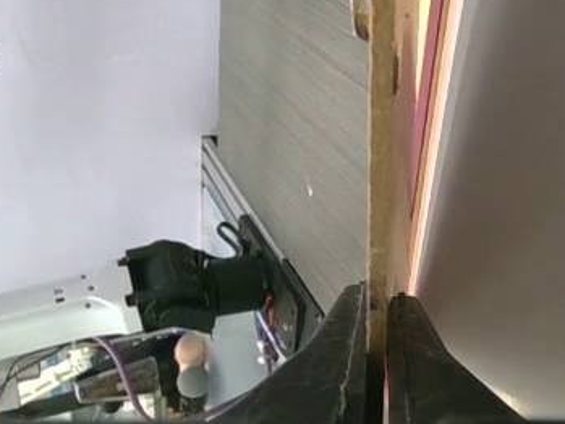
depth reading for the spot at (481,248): 0.401 m
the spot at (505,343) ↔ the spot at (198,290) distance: 0.401 m
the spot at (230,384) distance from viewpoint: 1.031 m
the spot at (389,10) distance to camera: 0.094 m
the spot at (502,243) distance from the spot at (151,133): 0.710 m
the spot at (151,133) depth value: 1.011 m
